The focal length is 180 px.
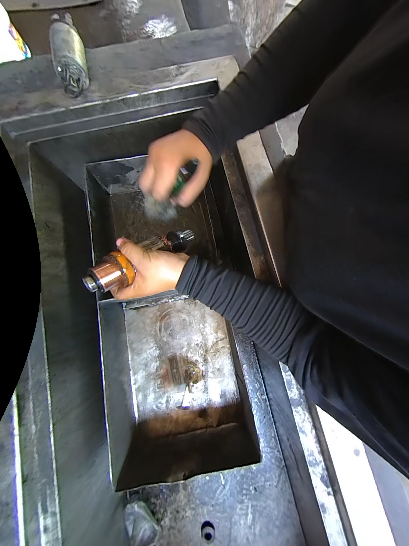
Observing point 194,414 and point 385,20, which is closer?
point 385,20

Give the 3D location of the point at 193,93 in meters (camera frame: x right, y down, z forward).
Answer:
(-0.024, -0.376, 0.382)

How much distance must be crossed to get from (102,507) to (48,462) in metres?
0.182

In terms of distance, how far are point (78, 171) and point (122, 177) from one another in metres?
0.114

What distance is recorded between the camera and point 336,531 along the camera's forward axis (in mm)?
270

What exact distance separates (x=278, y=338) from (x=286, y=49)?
320 mm

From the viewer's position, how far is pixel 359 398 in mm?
152

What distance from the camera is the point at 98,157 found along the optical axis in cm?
44.8

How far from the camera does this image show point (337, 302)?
0.142 metres

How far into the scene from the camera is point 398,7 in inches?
4.89

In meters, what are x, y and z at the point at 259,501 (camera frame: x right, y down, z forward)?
(0.127, 0.531, 0.423)

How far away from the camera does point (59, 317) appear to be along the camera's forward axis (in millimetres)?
355

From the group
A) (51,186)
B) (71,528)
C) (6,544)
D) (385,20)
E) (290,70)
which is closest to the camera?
(385,20)

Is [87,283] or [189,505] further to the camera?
[189,505]

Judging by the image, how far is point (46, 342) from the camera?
318mm

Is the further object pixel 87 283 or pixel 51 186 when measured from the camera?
pixel 51 186

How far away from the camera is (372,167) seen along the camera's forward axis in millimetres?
127

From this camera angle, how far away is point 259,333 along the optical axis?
23.2 centimetres

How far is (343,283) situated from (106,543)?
1.966ft

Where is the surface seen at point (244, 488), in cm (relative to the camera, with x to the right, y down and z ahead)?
(9.5, 50.8, 42.9)

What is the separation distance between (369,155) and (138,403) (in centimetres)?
58.4

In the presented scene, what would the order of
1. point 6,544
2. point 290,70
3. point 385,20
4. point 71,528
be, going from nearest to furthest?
point 385,20, point 290,70, point 6,544, point 71,528

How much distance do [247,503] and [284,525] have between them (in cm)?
9.6
